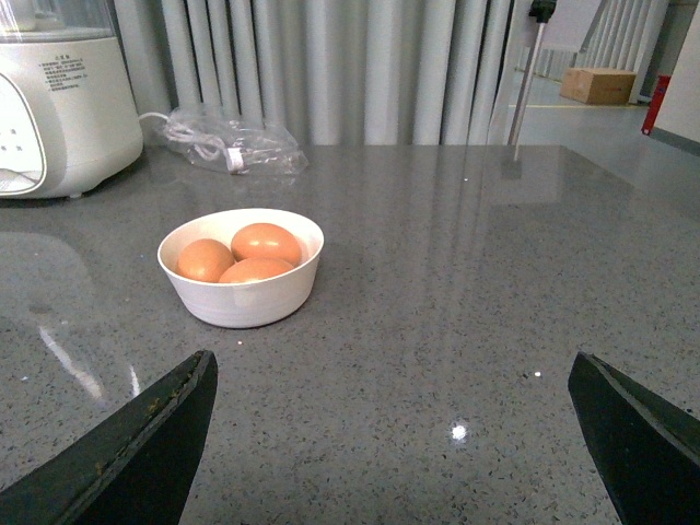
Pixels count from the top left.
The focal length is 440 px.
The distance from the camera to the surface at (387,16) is 65.2 cm.
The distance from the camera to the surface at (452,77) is 70.0 cm.
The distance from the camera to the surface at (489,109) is 72.2 cm.
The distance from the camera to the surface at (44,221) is 47.0 cm.
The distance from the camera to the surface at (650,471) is 7.7 cm.
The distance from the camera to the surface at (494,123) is 74.0 cm.
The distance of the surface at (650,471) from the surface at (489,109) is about 73.3 cm.
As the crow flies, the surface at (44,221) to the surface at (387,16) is 54.1 cm.
